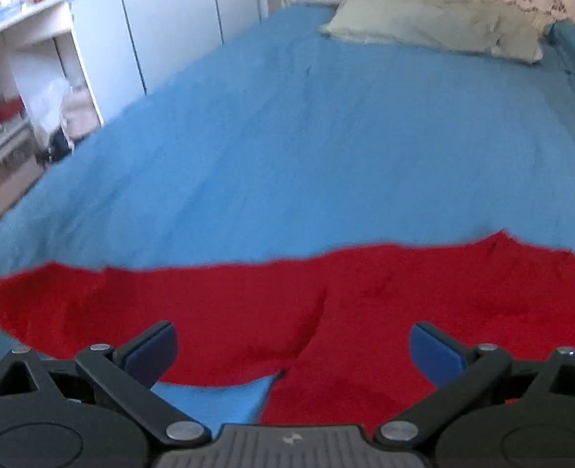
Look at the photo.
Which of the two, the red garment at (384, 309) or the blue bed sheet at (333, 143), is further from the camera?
The blue bed sheet
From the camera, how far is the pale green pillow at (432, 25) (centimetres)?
85.3 centimetres
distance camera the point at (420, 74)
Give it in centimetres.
77.2 centimetres
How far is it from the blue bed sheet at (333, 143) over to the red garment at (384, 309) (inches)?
12.1 inches
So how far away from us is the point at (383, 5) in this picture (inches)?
37.7 inches
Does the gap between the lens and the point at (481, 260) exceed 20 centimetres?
Yes
